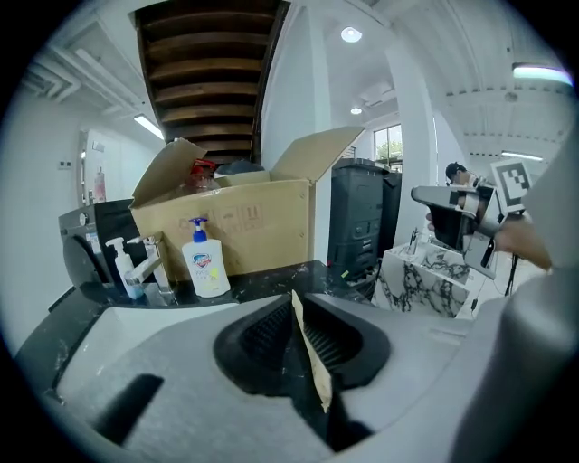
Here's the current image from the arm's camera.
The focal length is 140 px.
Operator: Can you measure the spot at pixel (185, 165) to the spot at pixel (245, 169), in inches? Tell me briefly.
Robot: Roughly 27.3 inches.
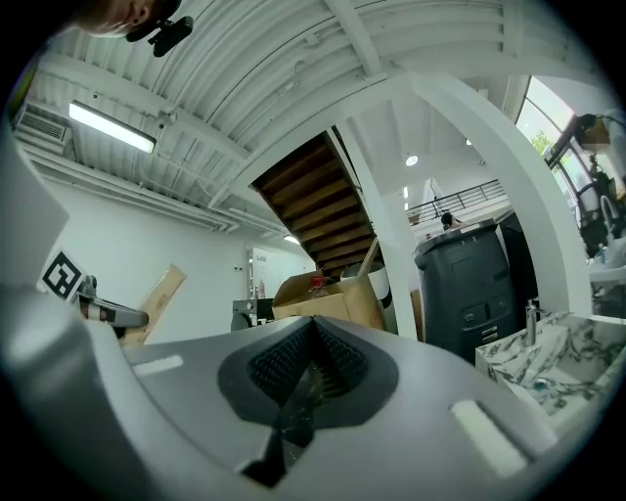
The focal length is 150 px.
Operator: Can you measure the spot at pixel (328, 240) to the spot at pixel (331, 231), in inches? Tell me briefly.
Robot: Roughly 10.0 inches.
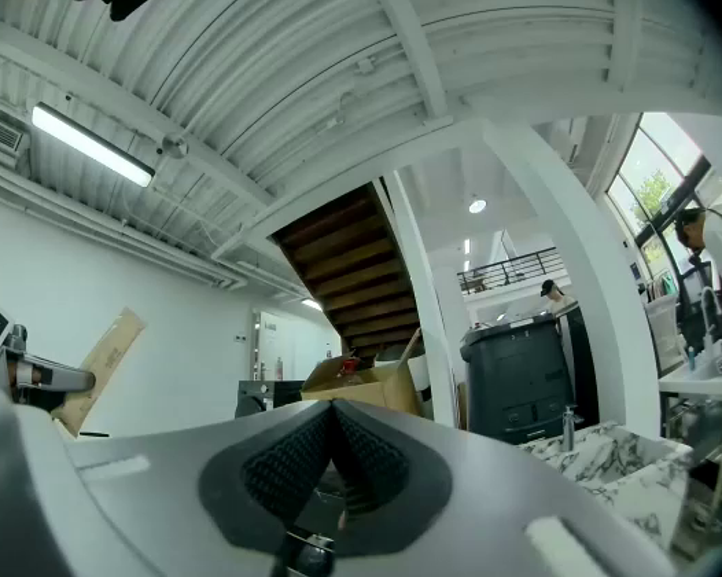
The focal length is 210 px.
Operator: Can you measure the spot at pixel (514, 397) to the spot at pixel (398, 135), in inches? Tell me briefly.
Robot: Roughly 69.2 inches.
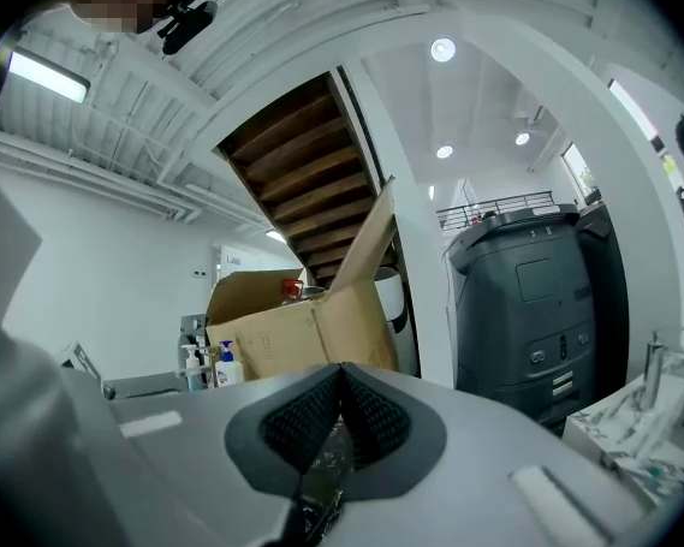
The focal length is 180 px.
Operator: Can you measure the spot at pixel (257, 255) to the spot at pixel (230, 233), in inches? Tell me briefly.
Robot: Roughly 26.4 inches.
